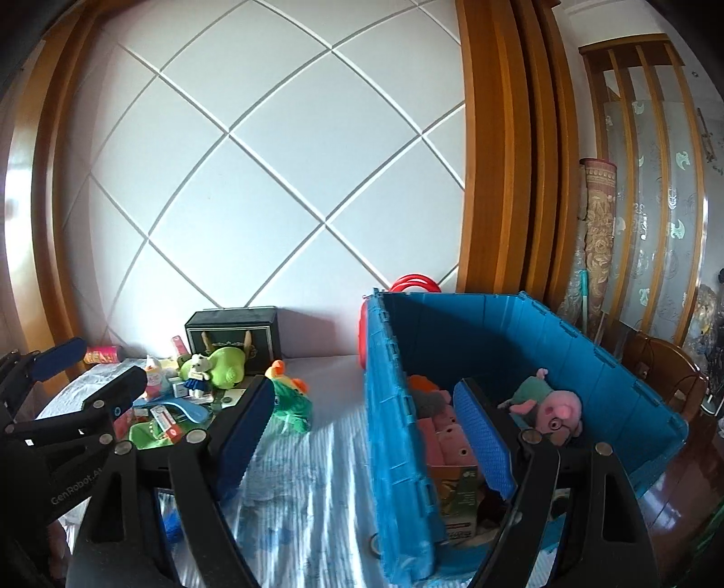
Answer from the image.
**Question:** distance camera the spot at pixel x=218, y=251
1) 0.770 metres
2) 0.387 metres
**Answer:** 1

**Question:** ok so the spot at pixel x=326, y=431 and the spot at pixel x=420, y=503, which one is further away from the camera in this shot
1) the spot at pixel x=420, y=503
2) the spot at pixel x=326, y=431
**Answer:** 2

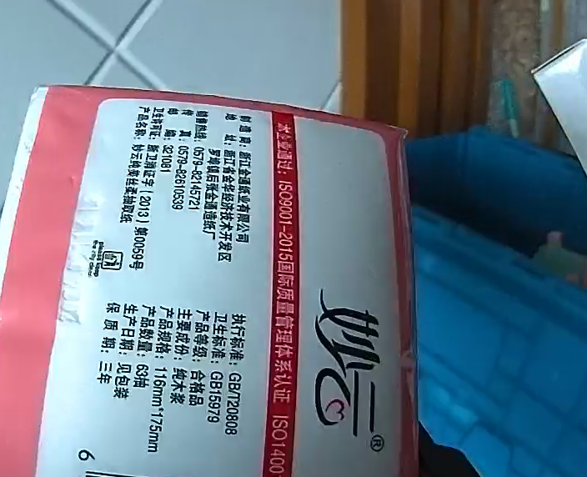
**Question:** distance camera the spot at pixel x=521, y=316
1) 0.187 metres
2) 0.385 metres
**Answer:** 2

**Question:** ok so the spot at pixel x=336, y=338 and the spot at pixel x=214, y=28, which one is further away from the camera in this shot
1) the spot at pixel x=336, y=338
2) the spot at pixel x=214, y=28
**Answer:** 2

